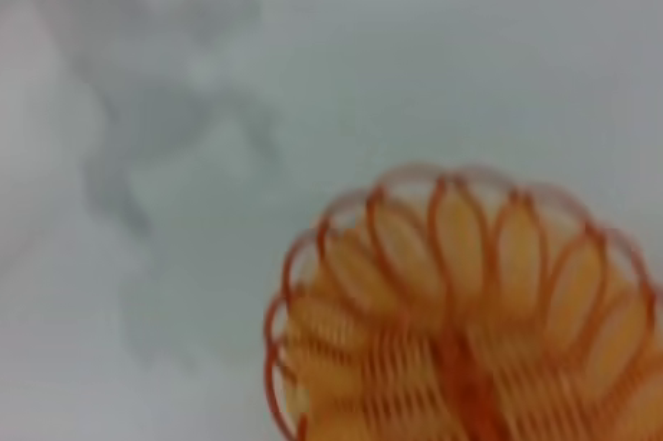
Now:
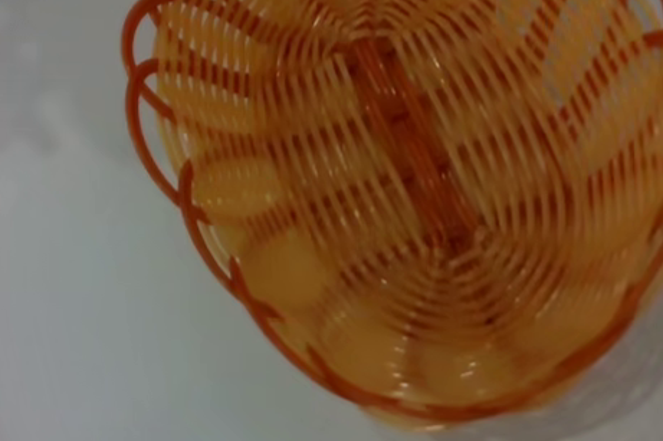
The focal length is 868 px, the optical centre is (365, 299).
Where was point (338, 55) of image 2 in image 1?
[423, 340]
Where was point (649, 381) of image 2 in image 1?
out of view
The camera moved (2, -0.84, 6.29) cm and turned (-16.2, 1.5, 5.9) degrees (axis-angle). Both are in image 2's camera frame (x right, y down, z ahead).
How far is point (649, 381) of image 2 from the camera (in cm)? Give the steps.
In image 1: out of view, so can't triangulate
Estimated depth: about 24.5 cm
